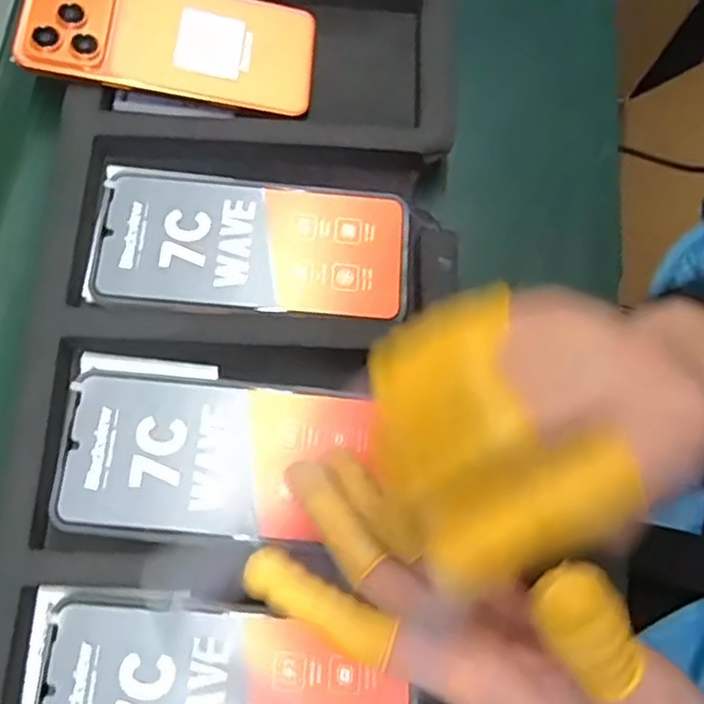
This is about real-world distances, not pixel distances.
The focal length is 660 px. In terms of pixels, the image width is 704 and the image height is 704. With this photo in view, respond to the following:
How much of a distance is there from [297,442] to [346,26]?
26.4 cm

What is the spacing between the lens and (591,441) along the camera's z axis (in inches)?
7.82

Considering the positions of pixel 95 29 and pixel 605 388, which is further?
pixel 95 29

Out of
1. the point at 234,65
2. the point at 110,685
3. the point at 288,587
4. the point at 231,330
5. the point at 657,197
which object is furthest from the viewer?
the point at 657,197

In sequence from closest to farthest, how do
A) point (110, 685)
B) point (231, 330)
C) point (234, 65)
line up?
point (110, 685)
point (231, 330)
point (234, 65)

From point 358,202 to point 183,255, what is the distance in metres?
0.100

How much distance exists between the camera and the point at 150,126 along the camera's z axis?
14.06 inches

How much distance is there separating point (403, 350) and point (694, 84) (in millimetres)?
766

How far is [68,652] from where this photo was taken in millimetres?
285

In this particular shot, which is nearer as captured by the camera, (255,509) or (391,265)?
(255,509)

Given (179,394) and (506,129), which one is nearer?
(179,394)

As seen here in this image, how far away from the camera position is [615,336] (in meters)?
0.229

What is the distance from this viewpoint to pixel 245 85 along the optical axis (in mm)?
374

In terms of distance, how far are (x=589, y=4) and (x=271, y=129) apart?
0.752 ft

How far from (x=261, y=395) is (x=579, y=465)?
6.80 inches

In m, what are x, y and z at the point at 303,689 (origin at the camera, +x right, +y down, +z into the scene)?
(-0.022, 0.149, 0.292)

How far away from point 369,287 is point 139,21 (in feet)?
0.658

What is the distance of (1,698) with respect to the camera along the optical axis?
286mm

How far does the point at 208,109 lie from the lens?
14.45 inches

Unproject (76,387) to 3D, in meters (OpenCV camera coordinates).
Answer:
(-0.137, 0.017, 0.316)

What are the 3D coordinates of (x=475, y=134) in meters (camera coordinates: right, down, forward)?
(0.072, -0.128, 0.387)

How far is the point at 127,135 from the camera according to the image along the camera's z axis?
35.3 cm

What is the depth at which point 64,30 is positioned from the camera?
1.149 ft
